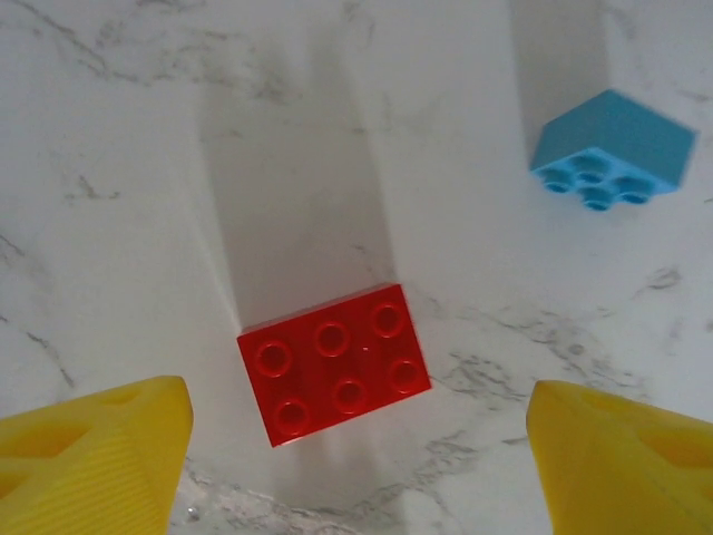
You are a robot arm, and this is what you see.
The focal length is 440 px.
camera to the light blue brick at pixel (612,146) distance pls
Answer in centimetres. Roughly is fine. 12 centimetres
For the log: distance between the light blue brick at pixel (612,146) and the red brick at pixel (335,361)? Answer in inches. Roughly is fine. 4 inches
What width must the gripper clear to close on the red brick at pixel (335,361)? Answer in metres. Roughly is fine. 0.03 metres
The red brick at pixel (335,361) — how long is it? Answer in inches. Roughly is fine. 2 inches
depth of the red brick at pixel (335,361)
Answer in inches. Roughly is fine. 5 inches
